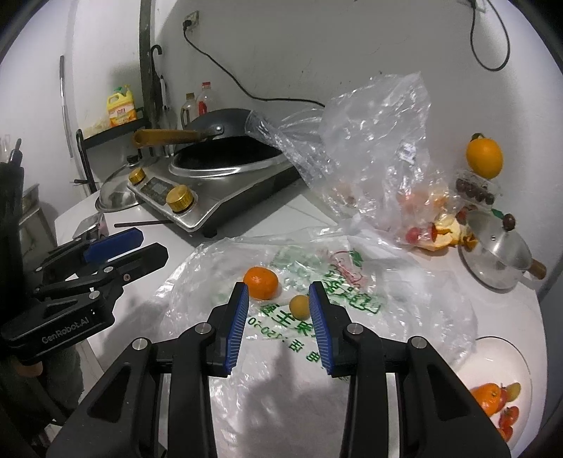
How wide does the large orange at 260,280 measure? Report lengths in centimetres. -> 4.0 centimetres
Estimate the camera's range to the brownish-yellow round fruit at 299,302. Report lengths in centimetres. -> 22.5 centimetres
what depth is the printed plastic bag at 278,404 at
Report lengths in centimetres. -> 15.0 centimetres
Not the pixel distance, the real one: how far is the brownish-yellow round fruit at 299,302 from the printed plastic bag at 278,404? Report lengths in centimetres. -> 11.2 centimetres
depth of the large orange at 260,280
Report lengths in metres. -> 0.237 metres
